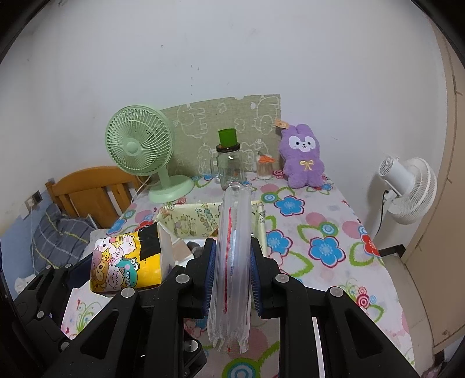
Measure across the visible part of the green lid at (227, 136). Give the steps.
Actual size ≈ 5.3 cm
Edges: (226, 128), (229, 147)
Apparent size = sqrt((229 - 226)^2 + (147 - 128)^2) = 19 px
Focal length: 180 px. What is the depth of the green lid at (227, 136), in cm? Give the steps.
Depth = focal length * actual size / apparent size = 180 * 5.3 / 19 = 50.2 cm
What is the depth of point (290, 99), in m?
0.519
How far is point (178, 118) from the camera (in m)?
0.586
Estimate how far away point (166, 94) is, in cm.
53.6
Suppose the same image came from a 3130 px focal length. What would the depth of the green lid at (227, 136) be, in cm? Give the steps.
Depth = focal length * actual size / apparent size = 3130 * 5.3 / 19 = 873.1 cm
